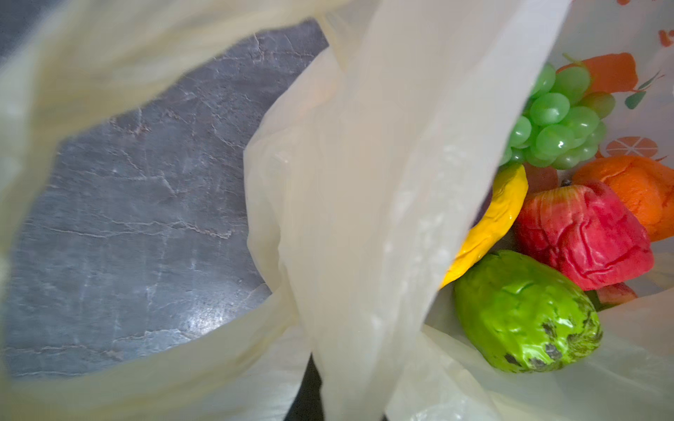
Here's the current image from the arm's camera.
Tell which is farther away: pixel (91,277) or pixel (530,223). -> Pixel (530,223) sits farther back.
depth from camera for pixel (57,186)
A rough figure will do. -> The camera is 5 inches from pixel (57,186).
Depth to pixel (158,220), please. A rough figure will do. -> Approximately 6 inches.
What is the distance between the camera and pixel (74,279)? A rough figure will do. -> It's about 5 inches away.
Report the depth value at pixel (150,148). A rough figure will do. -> It's about 6 inches away.
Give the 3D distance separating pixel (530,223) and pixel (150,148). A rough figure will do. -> Best guess: 11 inches.
